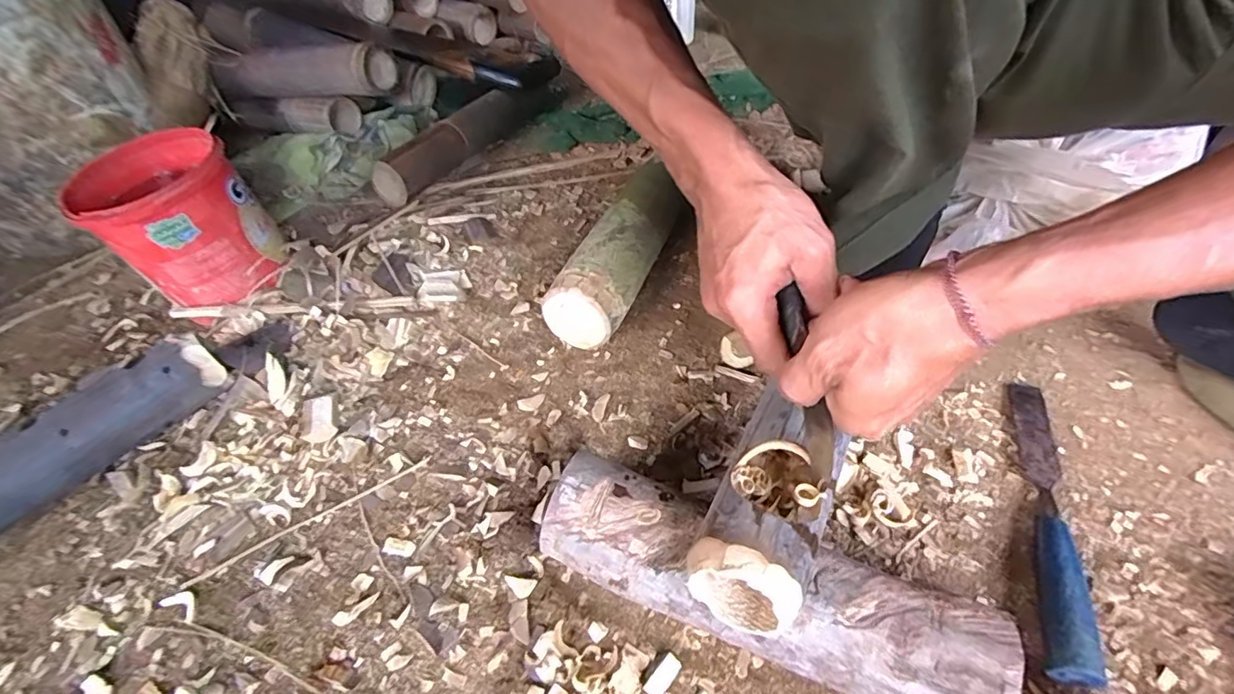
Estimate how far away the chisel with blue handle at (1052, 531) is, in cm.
38.1
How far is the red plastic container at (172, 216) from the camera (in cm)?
57.8
